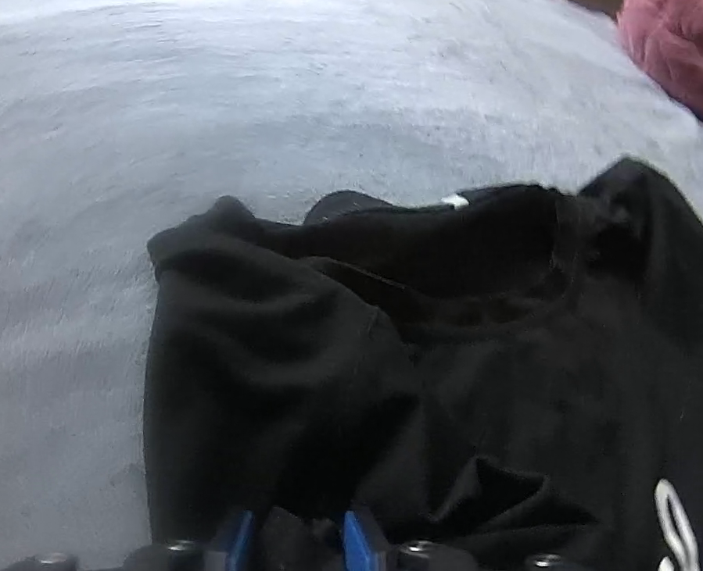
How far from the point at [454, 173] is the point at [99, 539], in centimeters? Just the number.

25.4

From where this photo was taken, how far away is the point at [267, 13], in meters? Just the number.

0.394

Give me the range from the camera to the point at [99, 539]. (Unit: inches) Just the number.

5.5

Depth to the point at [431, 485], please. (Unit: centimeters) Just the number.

16.4

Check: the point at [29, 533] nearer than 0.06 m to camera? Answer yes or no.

no

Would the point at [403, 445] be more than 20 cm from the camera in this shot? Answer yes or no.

no

